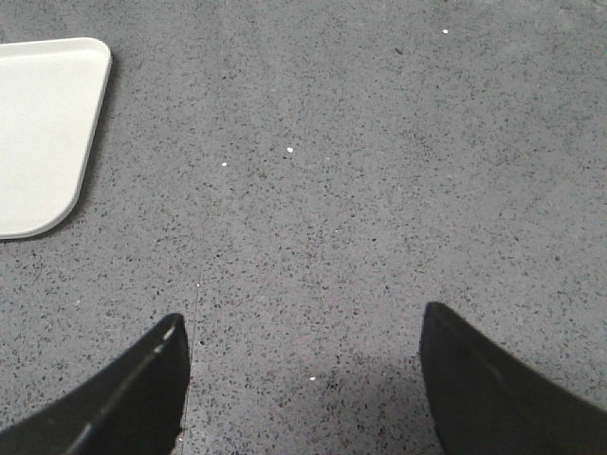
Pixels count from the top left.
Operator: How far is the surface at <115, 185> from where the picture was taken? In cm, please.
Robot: 36.0 centimetres
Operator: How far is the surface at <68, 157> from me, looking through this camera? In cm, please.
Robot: 37.7 centimetres
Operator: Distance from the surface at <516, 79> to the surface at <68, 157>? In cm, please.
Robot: 37.9 centimetres
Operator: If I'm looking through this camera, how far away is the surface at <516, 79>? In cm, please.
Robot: 40.6 centimetres
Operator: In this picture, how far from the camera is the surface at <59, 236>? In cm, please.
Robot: 33.6 centimetres
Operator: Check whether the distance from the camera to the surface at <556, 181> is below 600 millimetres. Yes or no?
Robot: yes
